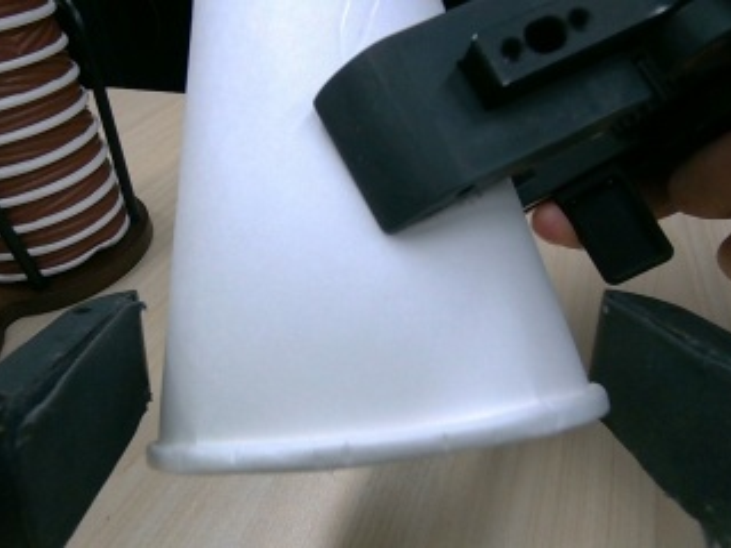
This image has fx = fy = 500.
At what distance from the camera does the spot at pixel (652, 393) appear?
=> 0.077 m
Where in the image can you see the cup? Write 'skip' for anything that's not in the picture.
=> (348, 309)
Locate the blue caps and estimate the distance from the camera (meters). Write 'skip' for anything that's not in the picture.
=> skip
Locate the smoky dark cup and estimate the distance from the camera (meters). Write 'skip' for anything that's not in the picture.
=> skip
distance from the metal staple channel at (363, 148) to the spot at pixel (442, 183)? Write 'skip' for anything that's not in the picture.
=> skip
